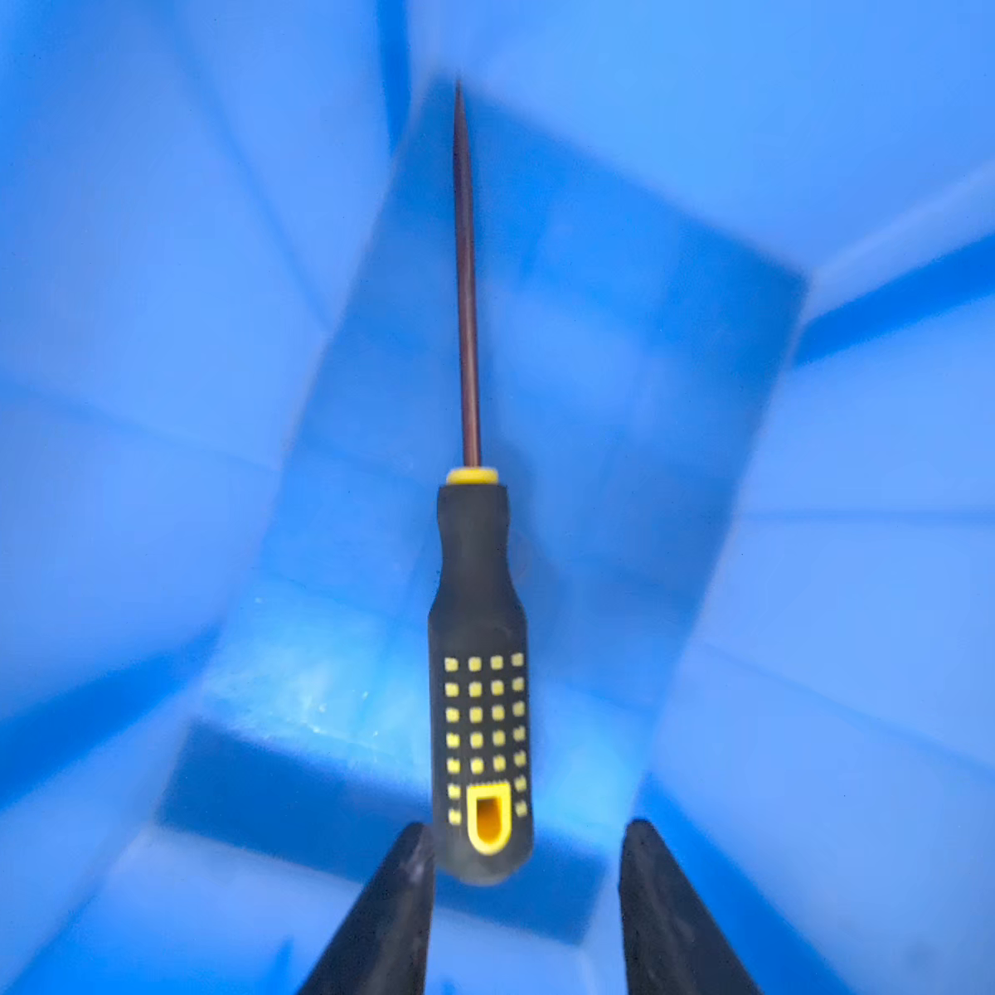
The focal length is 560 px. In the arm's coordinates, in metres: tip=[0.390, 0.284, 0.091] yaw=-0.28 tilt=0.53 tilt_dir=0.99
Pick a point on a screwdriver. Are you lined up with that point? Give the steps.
Screwdriver: at (477, 673)
Spot straight below the gripper: (505, 757)
Offset right in the image ≈ -0.007 m
Offset up in the image ≈ 0.018 m
Image right, in the arm's axes = (cos(yaw), sin(yaw)) = (cos(-0.28), sin(-0.28)) = (0.961, -0.276)
Image up, in the arm's axes = (-sin(yaw), cos(yaw)) = (0.276, 0.961)
Move = offset right × image right + offset up × image up = -0.007 × (0.961, -0.276) + 0.018 × (0.276, 0.961) = (-0.002, 0.019) m
New position = tip + move = (0.390, 0.284) + (-0.002, 0.019) = (0.388, 0.303) m
Length of the move = √((-0.002)² + 0.019²) = 0.019 m
Lined up (within 0.02 m)? 0.019 < 0.02, so yes
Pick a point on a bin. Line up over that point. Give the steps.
Bin: at (958, 433)
Spot straight below the gripper: (505, 757)
Offset right in the image ≈ 0.081 m
Offset up in the image ≈ 0.066 m
Image right, in the arm's axes = (cos(yaw), sin(yaw)) = (cos(-0.28), sin(-0.28)) = (0.961, -0.276)
Image up, in the arm's axes = (-sin(yaw), cos(yaw)) = (0.276, 0.961)
Move = offset right × image right + offset up × image up = 0.081 × (0.961, -0.276) + 0.066 × (0.276, 0.961) = (0.096, 0.041) m
New position = tip + move = (0.390, 0.284) + (0.096, 0.041) = (0.486, 0.325) m
Length of the move = √(0.096² + 0.041²) = 0.104 m
Already lined up (within 0.02 m)? 0.104 ≥ 0.02, so no
